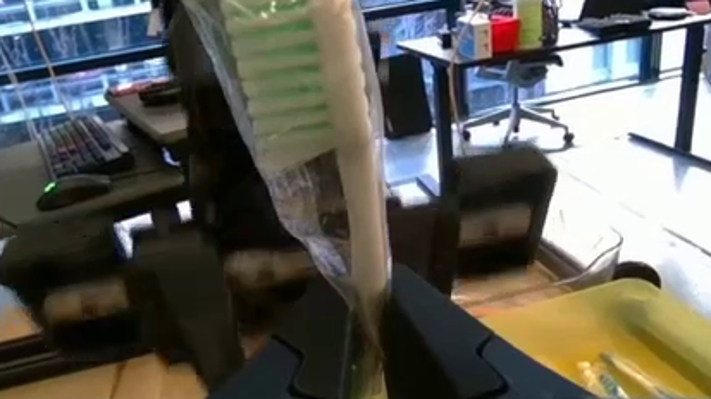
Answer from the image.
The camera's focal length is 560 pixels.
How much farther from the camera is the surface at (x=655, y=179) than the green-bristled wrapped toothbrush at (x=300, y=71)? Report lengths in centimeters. 289 centimeters
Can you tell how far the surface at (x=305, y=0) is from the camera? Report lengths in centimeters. 8 centimeters
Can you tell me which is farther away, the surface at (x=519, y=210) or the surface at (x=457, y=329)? The surface at (x=519, y=210)
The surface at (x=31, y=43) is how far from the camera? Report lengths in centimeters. 315 centimeters
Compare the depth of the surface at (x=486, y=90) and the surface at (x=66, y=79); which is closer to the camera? The surface at (x=66, y=79)
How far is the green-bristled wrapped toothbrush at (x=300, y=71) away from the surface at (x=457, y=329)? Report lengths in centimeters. 4 centimeters
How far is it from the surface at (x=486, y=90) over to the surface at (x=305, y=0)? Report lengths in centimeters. 394 centimeters
